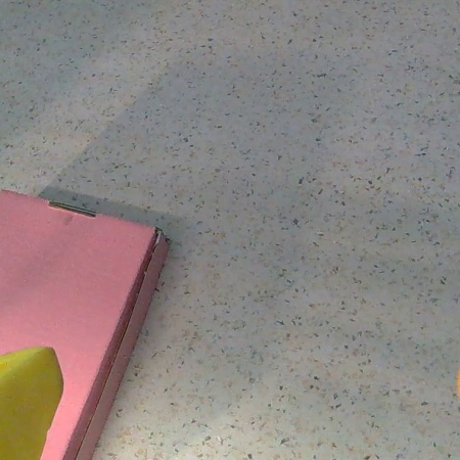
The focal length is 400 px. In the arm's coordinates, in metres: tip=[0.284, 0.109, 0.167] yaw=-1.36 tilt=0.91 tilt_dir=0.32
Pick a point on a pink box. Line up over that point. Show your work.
Pink box: pixel (60, 276)
Spot straight below the gripper: (294, 391)
Offset right in the image ~ -0.142 m
Offset up in the image ~ 0.067 m
Image right, in the arm's axes = (cos(yaw), sin(yaw)) = (cos(-1.36), sin(-1.36)) = (0.209, -0.978)
Image up, in the arm's axes = (-sin(yaw), cos(yaw)) = (0.978, 0.209)
Move = offset right * image right + offset up * image up = -0.142 * (0.209, -0.978) + 0.067 * (0.978, 0.209) = (0.036, 0.153) m
New position = tip + move = (0.284, 0.109) + (0.036, 0.153) = (0.320, 0.262) m
Distance to move = sqrt(0.036**2 + 0.153**2) = 0.157 m
Lined up already (within 0.02 m)? 0.157 >= 0.02, so no
